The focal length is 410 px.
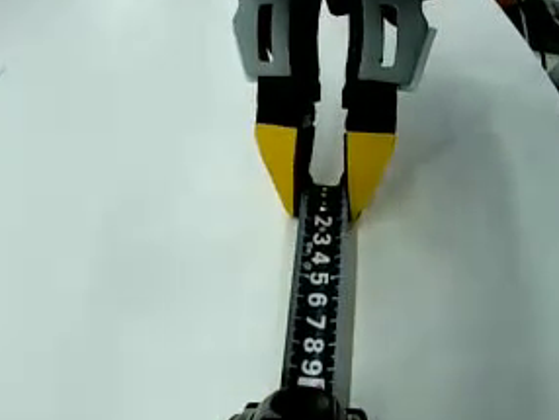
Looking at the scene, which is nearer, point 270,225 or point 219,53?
point 270,225

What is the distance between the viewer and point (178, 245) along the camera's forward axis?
0.696ft

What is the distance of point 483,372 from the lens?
0.156 m

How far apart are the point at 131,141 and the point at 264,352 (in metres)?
0.179

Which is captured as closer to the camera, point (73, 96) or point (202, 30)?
point (73, 96)

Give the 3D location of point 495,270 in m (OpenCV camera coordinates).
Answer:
(0.108, 0.026, 0.186)

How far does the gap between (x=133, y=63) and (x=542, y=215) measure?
347 millimetres

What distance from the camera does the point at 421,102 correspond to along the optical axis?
0.272m

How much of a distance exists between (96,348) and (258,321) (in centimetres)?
8.2

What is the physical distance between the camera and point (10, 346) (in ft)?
0.601

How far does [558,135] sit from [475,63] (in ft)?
0.314

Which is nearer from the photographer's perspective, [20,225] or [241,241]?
[241,241]

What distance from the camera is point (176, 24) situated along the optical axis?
1.300 ft

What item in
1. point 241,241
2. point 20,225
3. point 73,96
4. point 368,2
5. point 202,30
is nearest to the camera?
point 368,2

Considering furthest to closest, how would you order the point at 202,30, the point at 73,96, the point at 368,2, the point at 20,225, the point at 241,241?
the point at 202,30, the point at 73,96, the point at 20,225, the point at 241,241, the point at 368,2

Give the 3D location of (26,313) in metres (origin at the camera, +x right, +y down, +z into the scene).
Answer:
(-0.143, 0.051, 0.196)

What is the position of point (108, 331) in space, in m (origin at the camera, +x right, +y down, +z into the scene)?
(-0.085, 0.056, 0.184)

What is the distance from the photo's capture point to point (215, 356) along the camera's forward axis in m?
0.172

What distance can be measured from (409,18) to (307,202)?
101 millimetres

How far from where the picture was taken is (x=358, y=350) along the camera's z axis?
0.553 feet

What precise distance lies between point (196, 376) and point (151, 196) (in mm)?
114

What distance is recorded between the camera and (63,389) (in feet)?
0.545

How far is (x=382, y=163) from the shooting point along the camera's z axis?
0.597 ft
